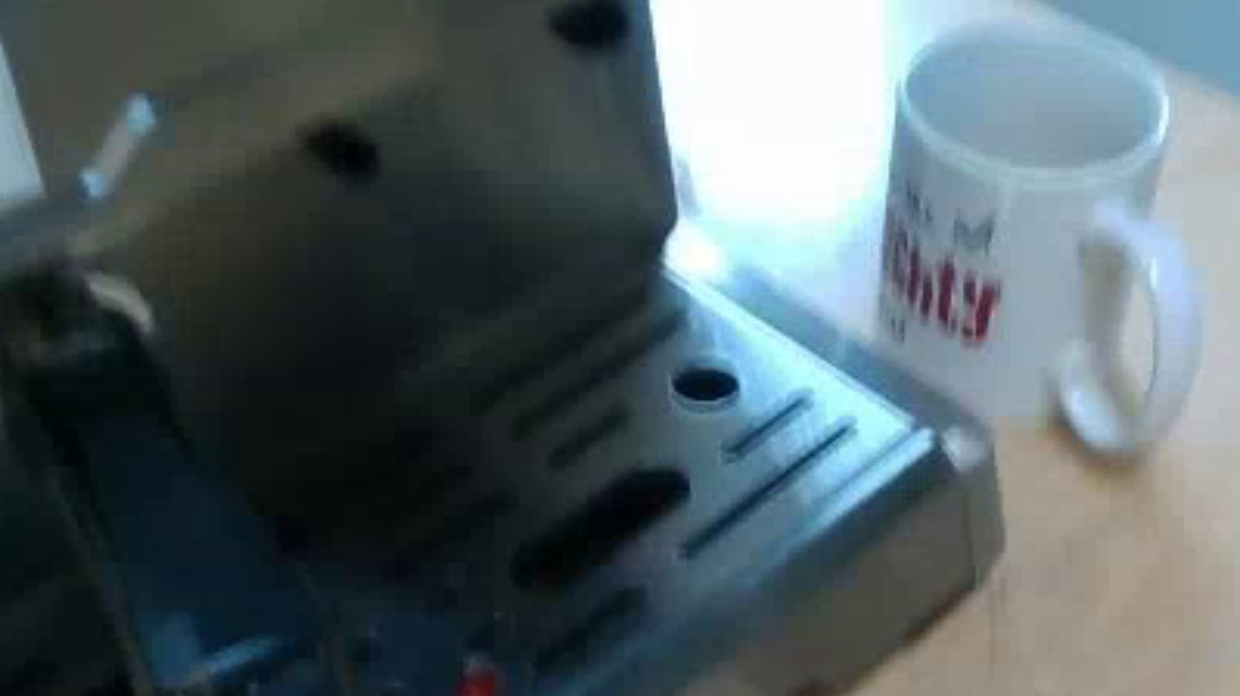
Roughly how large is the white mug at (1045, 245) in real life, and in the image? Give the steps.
True span ≈ 11.5 cm
Edges: (1032, 413), (1063, 32)
Span in pixels = sqrt((1063 - 1032)^2 + (413 - 32)^2) = 382 px
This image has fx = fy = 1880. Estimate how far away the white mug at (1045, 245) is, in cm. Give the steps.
Depth = focal length * true span / span in pixels = 1880 * 11.5 / 382 = 56.6 cm
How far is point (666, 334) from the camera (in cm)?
52.4
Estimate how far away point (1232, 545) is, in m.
0.56
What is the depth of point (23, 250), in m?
0.26
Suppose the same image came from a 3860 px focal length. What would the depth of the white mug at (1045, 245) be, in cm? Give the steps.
Depth = focal length * true span / span in pixels = 3860 * 11.5 / 382 = 116.2 cm
